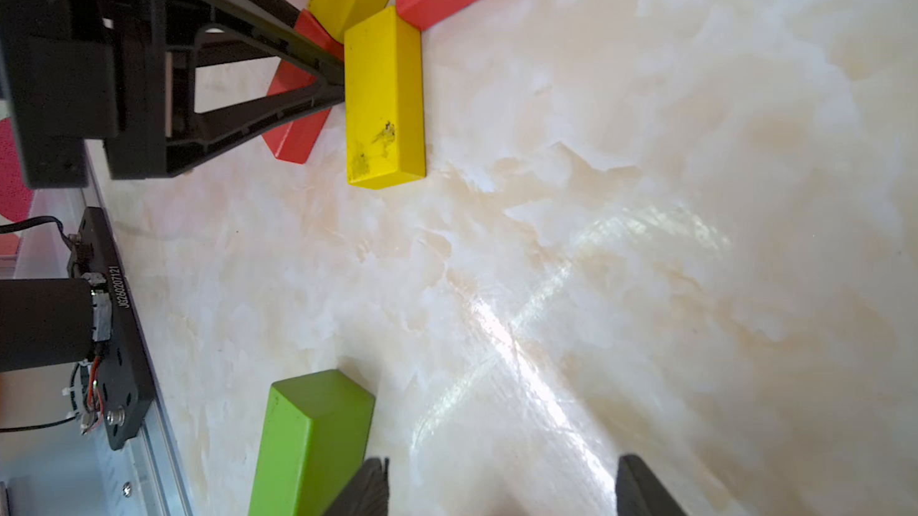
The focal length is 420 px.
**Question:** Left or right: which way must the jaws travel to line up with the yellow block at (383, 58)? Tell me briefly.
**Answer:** For the yellow block at (383, 58), it's left.

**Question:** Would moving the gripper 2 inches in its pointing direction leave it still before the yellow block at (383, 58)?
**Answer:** Yes.

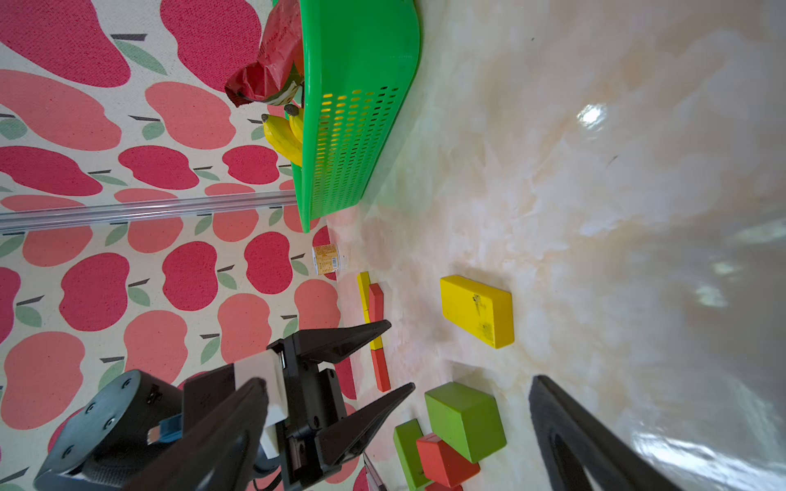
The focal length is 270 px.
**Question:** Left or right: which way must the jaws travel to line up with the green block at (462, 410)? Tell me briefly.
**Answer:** For the green block at (462, 410), it's right.

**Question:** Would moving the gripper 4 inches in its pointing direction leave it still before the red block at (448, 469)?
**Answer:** No.

